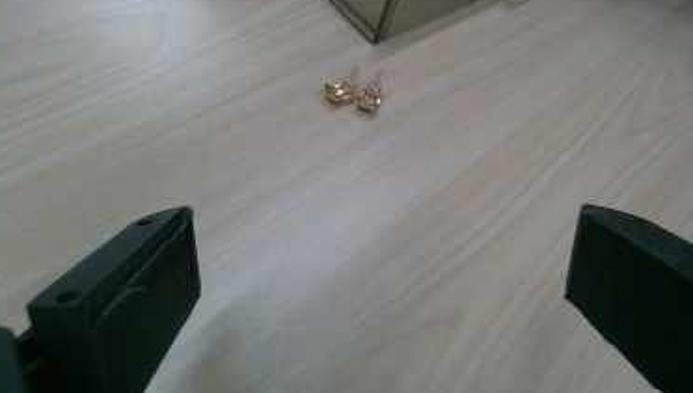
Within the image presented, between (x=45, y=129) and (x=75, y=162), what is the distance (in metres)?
0.020

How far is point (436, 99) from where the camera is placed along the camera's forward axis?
0.187m

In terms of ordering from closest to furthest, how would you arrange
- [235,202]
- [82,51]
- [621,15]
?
[235,202] < [82,51] < [621,15]

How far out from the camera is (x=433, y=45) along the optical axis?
8.17 inches

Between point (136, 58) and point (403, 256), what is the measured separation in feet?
0.449

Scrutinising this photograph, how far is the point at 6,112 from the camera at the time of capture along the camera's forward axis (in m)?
0.146

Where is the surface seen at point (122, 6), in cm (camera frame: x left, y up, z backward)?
(10.3, 8.7, -18.3)

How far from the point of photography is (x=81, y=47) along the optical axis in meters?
0.167

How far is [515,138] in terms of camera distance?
7.20 inches

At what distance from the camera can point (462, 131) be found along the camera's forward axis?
0.590ft

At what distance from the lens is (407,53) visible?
20.1 cm

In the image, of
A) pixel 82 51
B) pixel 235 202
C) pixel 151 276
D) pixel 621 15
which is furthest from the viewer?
pixel 621 15

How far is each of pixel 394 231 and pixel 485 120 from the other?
7.7 centimetres

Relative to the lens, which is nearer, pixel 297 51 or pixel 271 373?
pixel 271 373

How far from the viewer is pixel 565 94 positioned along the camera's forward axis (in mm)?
205

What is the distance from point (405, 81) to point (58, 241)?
5.95 inches

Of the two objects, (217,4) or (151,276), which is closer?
(151,276)

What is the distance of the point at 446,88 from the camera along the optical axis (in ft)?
0.630

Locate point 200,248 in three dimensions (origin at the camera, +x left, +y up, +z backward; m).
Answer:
(0.048, -0.017, -0.132)

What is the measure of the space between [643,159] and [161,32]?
23.0cm

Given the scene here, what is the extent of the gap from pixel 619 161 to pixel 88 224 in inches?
8.62

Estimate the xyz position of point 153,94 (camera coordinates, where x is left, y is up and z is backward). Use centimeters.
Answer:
(7.7, 4.1, -16.1)

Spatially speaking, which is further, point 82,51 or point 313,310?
point 82,51
